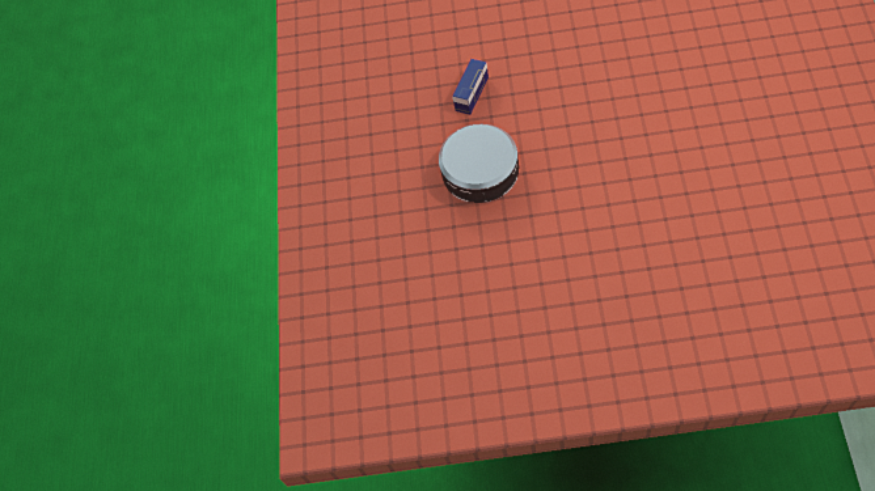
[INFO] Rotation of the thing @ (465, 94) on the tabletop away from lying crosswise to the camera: 67°
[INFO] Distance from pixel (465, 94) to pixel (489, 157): 10 cm
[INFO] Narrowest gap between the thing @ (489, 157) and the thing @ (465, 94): 4 cm
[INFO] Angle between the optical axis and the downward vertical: 32°
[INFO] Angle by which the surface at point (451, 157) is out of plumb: 90°
